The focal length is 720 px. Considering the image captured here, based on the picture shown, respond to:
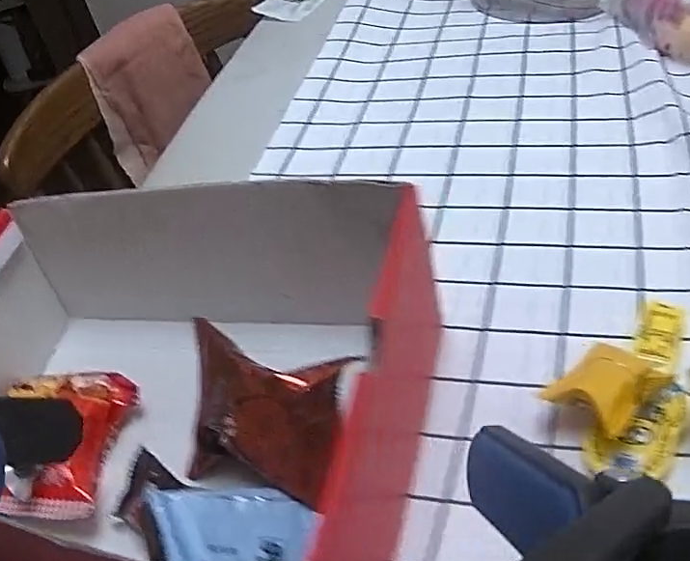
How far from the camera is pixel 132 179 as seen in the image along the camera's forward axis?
91.7 cm

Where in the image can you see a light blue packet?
(231, 530)

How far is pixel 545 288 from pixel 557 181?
0.110 meters

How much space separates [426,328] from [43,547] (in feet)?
0.713

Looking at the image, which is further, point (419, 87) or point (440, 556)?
point (419, 87)

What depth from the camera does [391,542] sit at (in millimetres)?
322

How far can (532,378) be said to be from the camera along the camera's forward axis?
0.390 metres

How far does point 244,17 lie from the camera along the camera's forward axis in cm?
92.8

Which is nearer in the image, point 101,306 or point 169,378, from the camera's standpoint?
point 169,378

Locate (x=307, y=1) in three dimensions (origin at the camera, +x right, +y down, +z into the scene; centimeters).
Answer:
(-4.1, -35.3, 86.5)

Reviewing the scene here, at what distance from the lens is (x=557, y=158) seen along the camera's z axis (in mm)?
526

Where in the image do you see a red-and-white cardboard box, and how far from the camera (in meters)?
[400,380], 0.331 meters

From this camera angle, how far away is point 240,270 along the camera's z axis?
1.426 feet

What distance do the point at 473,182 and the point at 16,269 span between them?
33.3 cm

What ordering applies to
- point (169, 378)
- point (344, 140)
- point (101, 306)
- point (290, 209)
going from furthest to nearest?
point (344, 140) → point (101, 306) → point (169, 378) → point (290, 209)

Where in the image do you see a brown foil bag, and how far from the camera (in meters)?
(264, 419), 0.343 meters

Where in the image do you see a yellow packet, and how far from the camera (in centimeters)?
[621, 390], 33.1 centimeters

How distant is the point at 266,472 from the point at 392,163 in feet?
0.973

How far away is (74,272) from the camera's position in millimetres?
474

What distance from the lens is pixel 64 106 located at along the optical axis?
2.656ft

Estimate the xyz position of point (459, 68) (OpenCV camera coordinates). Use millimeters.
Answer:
(113, -200, 659)

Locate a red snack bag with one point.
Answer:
[99,441]
